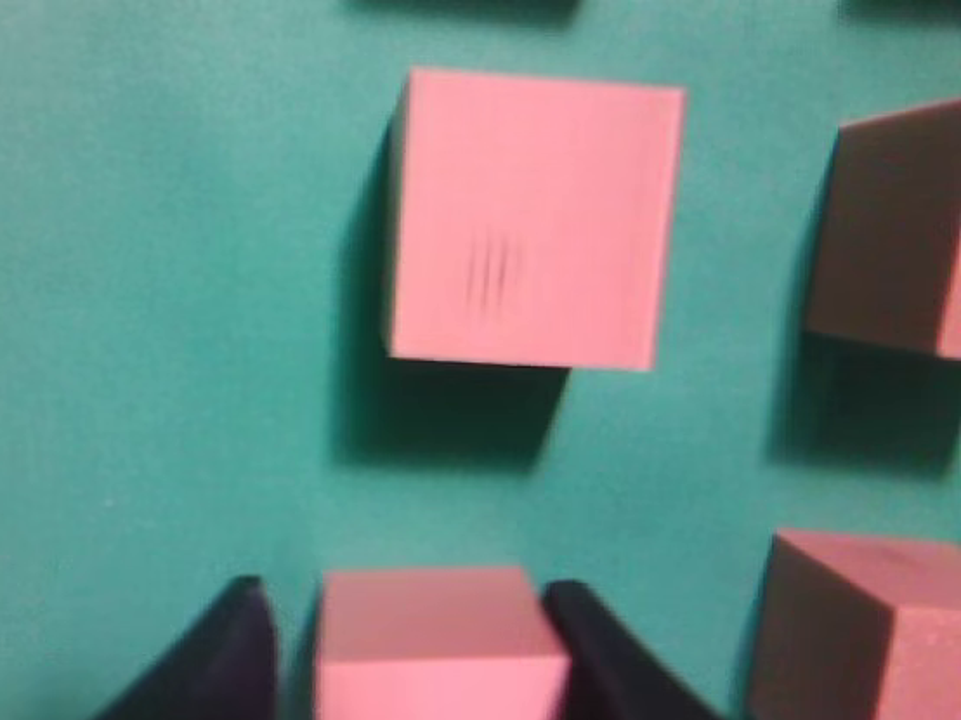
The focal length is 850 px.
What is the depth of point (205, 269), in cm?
11.9
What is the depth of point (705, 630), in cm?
13.5
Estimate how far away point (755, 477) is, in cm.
13.1
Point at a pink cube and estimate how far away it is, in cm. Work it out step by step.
Pixel: (535, 183)
Opposite edges: (519, 364), (541, 80)
Size in the image = √((541 − 519)² + (364 − 80)²) = 285 px
Physical size ≈ 3.0 cm
Distance = focal length × physical size / size in the image = 850 × 3.0 / 285 = 8.9 cm
